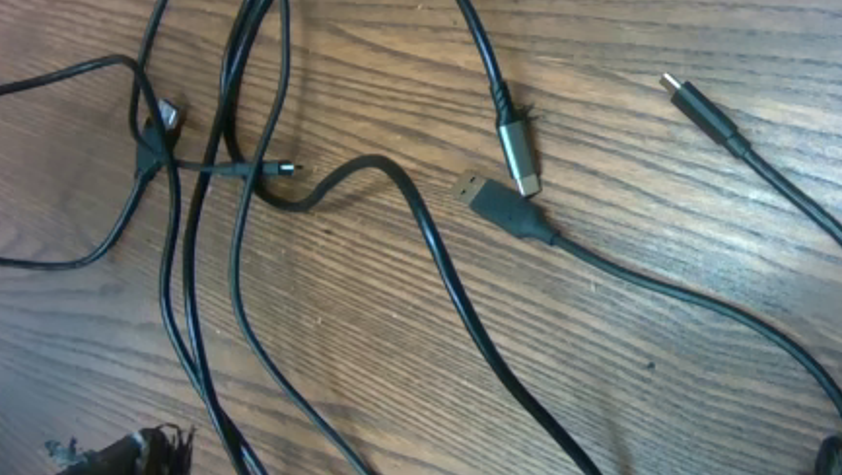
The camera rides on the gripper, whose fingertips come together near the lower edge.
Query: Distance between end-effector fingertips and the black usb-a plug at column 496, row 201 in cm? Digits only.
Result: 15.4
